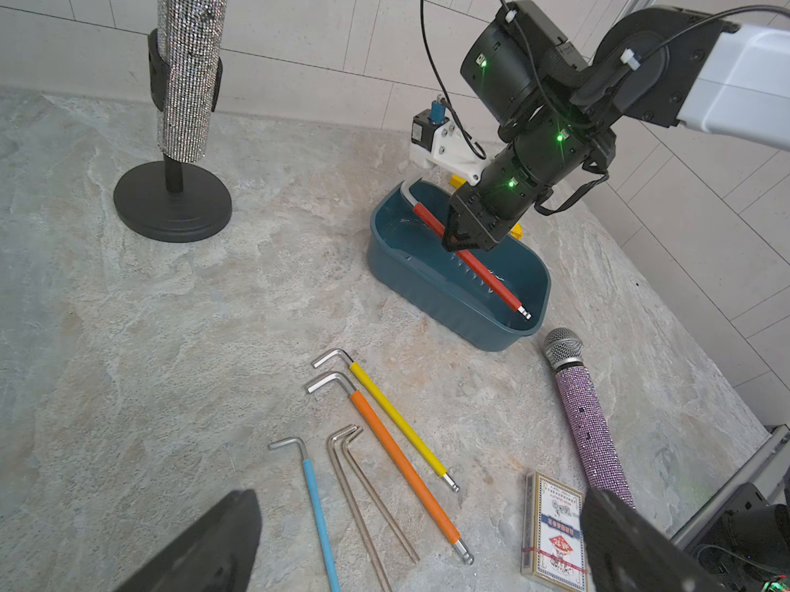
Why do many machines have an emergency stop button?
It lets someone shut the machine down quickly if something goes wrong.
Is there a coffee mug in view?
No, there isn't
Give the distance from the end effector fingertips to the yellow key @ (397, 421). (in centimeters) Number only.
26
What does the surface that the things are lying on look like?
It is a mottled grey and beige surface that looks like stone.
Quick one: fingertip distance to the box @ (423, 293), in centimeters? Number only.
33
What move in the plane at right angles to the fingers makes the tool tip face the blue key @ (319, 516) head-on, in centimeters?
left by 8 and down by 19
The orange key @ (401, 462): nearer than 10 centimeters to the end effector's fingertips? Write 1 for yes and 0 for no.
0
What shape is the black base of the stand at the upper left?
Round and flat, like a disc
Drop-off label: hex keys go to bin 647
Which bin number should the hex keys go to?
Bin 647
